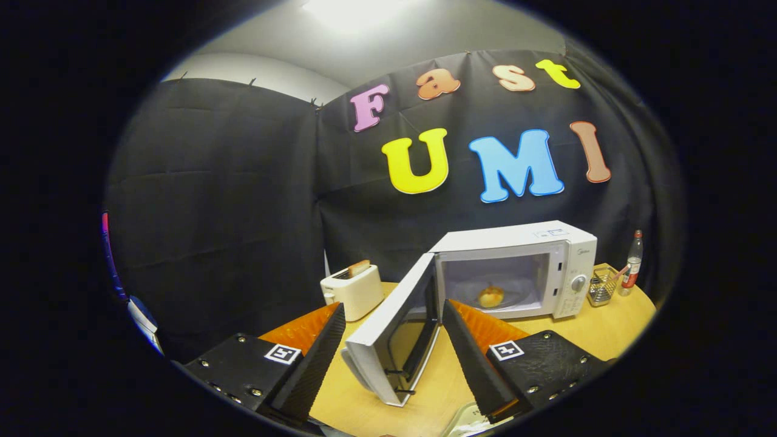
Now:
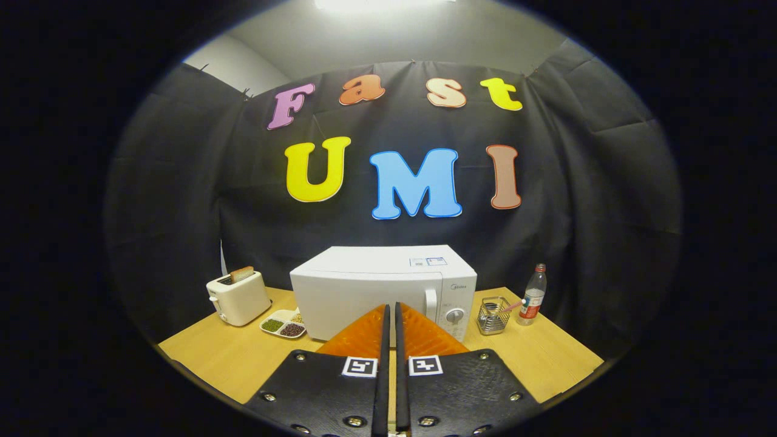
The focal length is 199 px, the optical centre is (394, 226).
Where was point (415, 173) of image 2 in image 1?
[515, 155]
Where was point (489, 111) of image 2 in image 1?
[557, 91]
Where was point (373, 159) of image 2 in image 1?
[472, 146]
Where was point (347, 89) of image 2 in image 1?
[422, 85]
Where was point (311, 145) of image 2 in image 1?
[407, 140]
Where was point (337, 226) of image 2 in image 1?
[445, 215]
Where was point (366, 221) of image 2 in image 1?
[473, 207]
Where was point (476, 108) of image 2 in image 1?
[545, 90]
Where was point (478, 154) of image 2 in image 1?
[563, 132]
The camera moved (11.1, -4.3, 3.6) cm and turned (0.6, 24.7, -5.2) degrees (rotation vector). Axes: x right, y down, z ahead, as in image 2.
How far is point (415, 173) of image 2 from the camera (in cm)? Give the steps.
Same point in image 1: (515, 155)
Lens distortion: too large to triangulate
Depth by eye ≈ 74.0 cm
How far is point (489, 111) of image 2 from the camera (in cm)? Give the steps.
Same point in image 1: (557, 91)
Lens distortion: too large to triangulate
Depth by eye ≈ 67.5 cm
